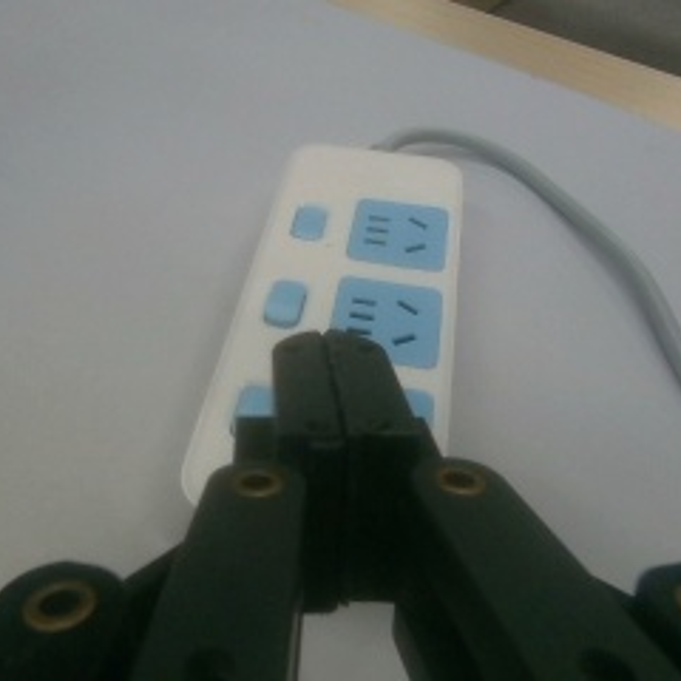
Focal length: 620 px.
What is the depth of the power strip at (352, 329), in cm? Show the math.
Physical size ≈ 7.0 cm
Opposite edges: (233, 321), (451, 337)
Apparent size = √((451 - 233)² + (337 - 321)²) = 219 px
Distance from the camera = focal length · physical size / apparent size = 620 · 7.0 / 219 = 19.8 cm
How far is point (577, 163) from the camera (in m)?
0.30
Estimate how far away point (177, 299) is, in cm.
24.6
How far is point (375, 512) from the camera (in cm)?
8.2
